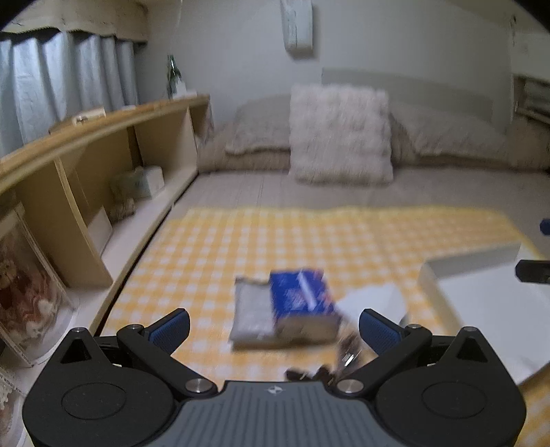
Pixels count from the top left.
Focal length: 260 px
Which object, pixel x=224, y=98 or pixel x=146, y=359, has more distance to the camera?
pixel x=224, y=98
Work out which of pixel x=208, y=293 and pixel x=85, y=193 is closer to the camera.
pixel x=208, y=293
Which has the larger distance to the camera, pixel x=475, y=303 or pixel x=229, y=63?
pixel x=229, y=63
